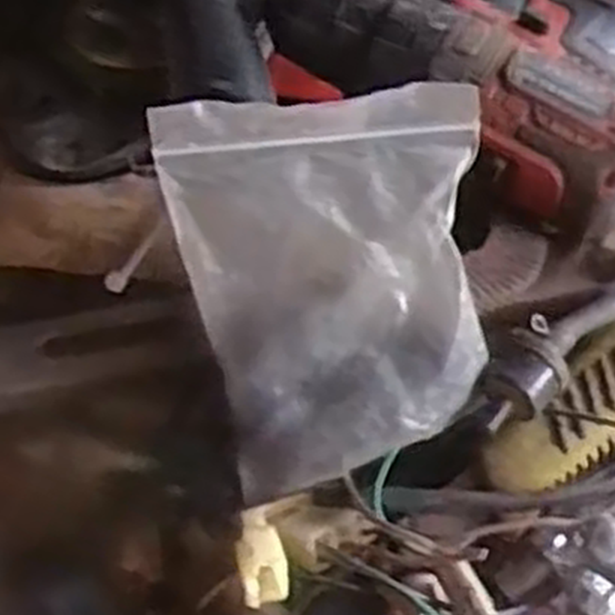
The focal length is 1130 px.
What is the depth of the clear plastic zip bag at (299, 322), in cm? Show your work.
Endpoints: (264, 103), (264, 505)
Real size ≈ 12.2 cm
Size in pixels = 505 - 103 = 402 px
Distance from the camera = focal length * real size / size in pixels = 1130 * 12.2 / 402 = 34.3 cm
